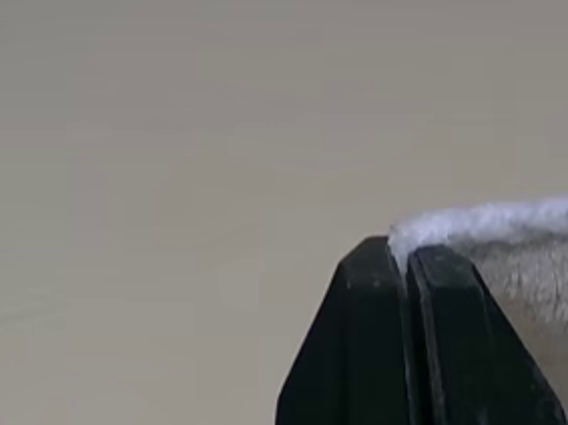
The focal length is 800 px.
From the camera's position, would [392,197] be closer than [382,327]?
No

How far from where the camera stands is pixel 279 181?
1.741 feet

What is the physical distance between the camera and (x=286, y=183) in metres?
0.528

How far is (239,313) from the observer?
0.441m

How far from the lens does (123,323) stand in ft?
1.452

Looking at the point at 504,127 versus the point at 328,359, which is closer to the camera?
the point at 328,359

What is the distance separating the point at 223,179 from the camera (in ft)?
1.766

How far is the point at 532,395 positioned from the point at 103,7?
2.461ft

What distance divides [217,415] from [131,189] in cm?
19.9

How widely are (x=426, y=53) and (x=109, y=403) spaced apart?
389 mm

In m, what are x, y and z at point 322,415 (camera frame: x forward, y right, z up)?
(0.083, 0.004, -0.021)

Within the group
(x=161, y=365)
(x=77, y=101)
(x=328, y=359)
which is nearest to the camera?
(x=328, y=359)

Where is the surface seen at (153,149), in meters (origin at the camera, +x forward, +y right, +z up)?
(0.573, -0.093, 0.046)

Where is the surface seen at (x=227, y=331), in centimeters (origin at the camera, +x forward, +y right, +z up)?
(43.1, -3.0, -6.4)

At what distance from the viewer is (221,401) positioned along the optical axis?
39.6 cm

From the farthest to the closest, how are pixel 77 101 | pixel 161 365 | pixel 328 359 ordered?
pixel 77 101 → pixel 161 365 → pixel 328 359

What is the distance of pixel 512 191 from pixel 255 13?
0.337 m

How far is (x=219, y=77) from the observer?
64.5 centimetres

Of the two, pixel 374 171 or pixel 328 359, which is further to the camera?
pixel 374 171

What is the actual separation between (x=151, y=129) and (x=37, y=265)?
5.91 inches

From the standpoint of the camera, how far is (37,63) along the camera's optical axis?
690 millimetres

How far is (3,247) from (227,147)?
164 mm

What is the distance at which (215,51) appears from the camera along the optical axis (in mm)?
679
